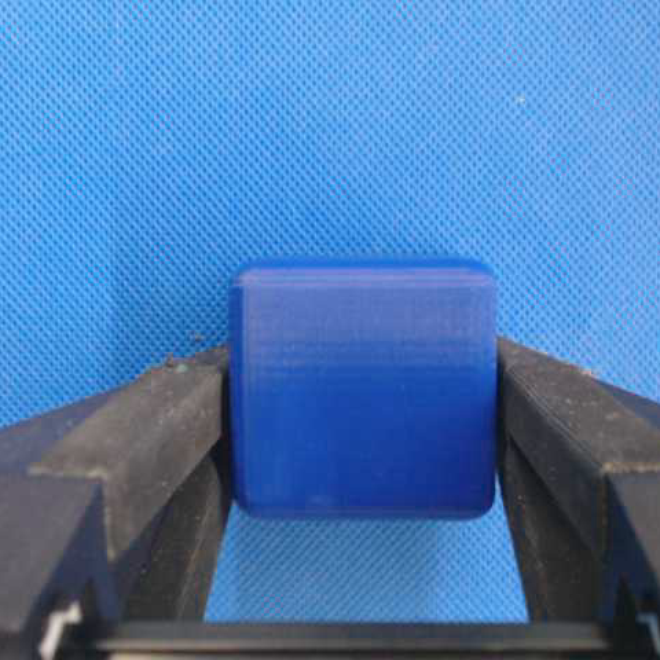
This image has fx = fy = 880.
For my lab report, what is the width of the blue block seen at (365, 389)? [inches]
That'd be about 1.6 in.

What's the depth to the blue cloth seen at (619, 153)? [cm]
Looks like 17.0 cm.

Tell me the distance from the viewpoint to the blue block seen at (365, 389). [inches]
Depth: 5.4 in.

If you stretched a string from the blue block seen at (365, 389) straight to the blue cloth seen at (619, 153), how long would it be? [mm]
roughly 74 mm

